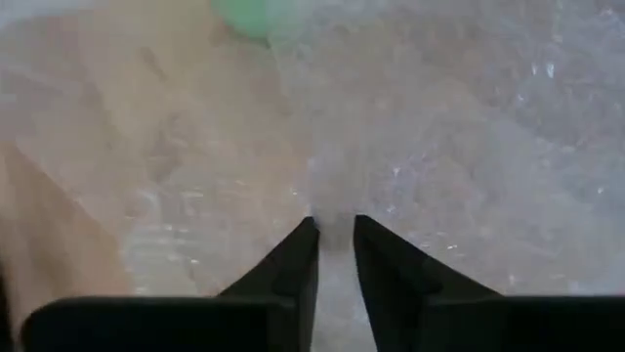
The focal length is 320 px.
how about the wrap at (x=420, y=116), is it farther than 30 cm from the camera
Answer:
no
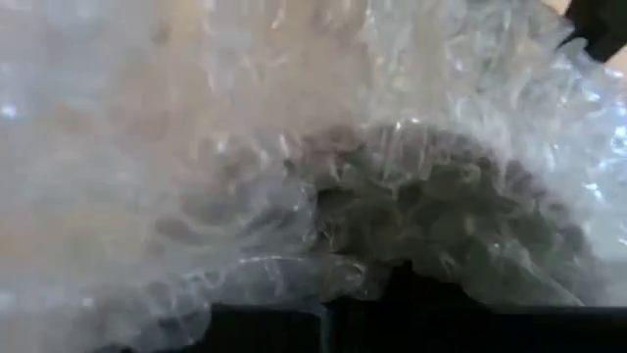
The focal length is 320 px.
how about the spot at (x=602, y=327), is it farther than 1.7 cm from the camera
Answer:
yes
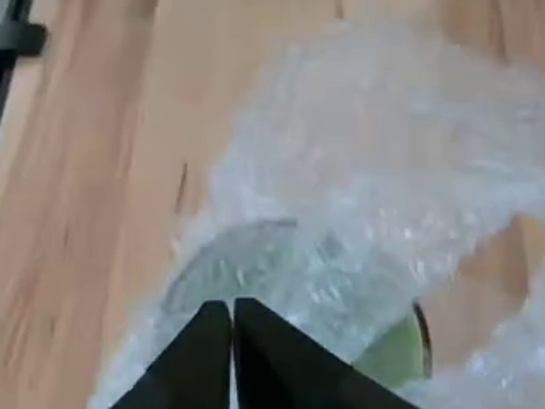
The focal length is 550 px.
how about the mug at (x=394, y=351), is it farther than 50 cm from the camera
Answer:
no
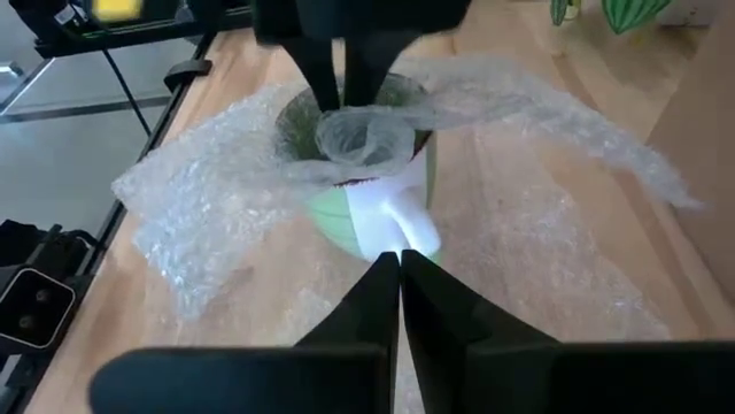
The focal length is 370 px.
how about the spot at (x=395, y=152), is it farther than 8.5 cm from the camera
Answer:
yes
